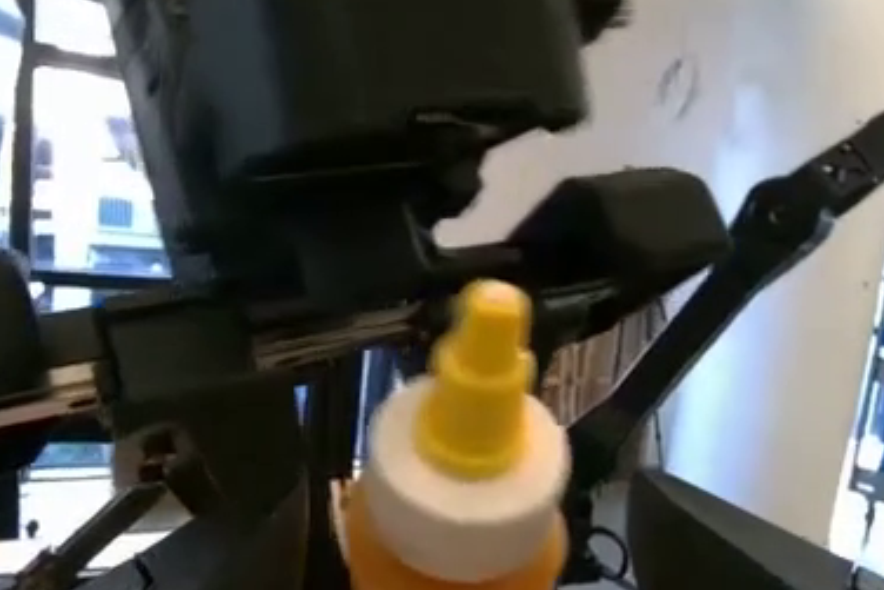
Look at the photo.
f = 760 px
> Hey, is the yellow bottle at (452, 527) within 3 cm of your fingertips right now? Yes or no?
Yes
